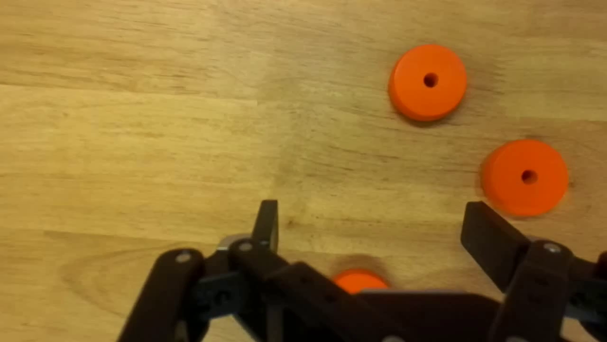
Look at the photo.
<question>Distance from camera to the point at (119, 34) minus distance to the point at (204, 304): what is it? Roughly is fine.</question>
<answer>Close to 7 cm.</answer>
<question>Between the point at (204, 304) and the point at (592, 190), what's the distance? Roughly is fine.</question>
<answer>Best guess: 19 cm.</answer>
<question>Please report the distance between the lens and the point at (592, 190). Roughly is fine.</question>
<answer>I'd say 17 cm.</answer>
